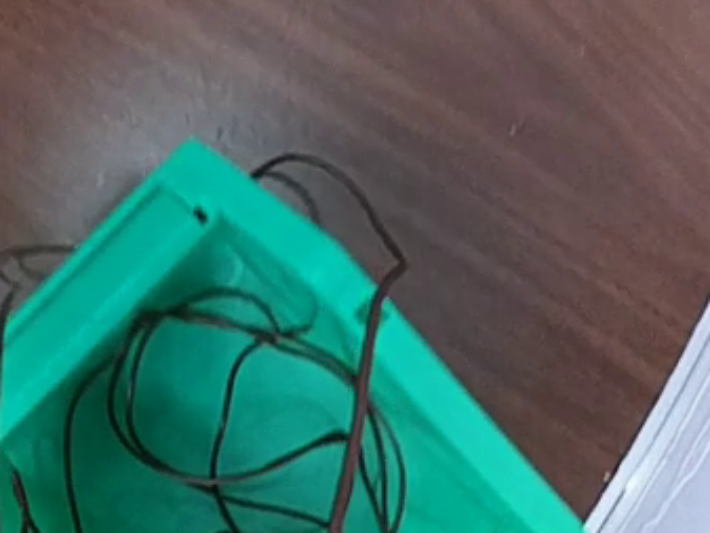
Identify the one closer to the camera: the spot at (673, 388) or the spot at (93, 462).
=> spot at (93, 462)
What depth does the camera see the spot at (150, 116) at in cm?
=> 21.0
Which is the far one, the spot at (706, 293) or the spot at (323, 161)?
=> spot at (706, 293)
